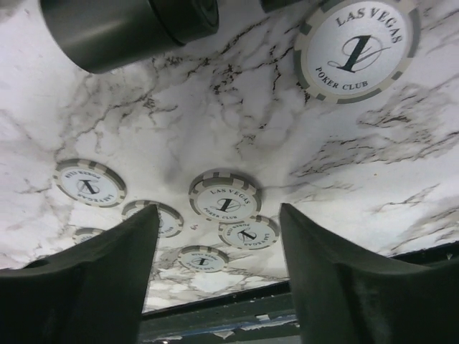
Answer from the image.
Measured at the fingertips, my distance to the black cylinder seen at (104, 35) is 9.9 cm.
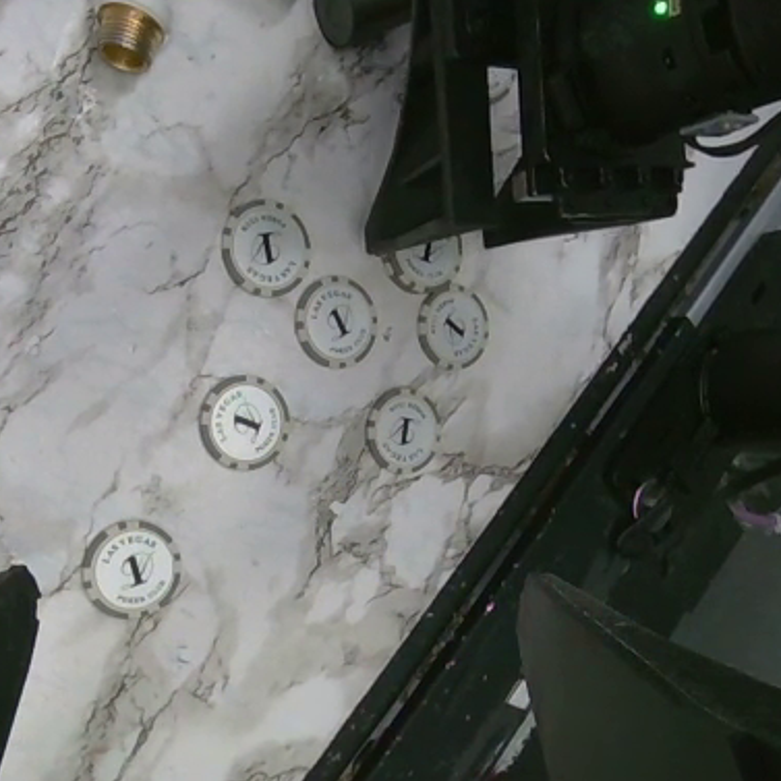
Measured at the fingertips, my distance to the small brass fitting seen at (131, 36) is 23.7 cm.
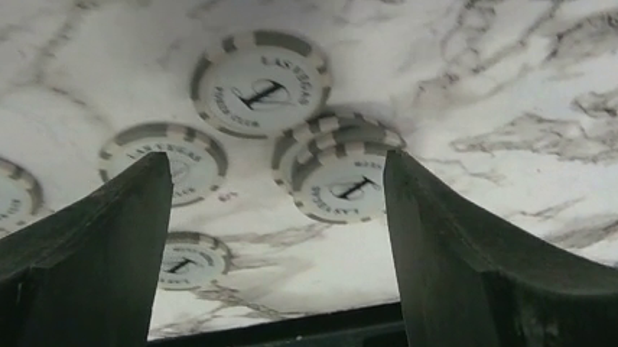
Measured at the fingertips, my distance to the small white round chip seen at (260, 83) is 2.7 cm.
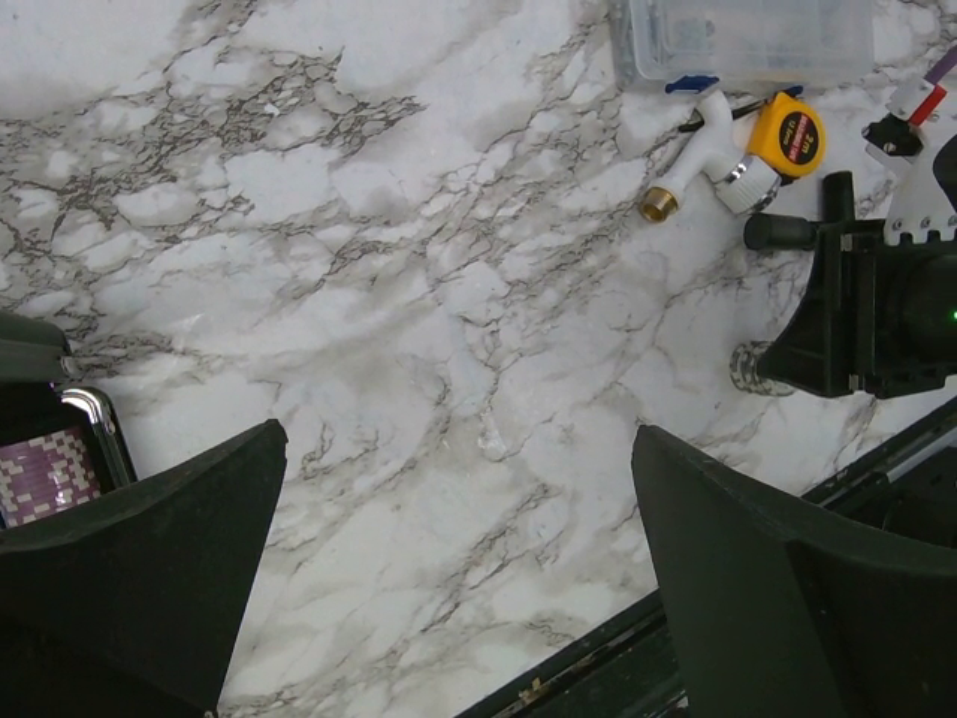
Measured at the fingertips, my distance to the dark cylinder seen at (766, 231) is 37.3 cm.
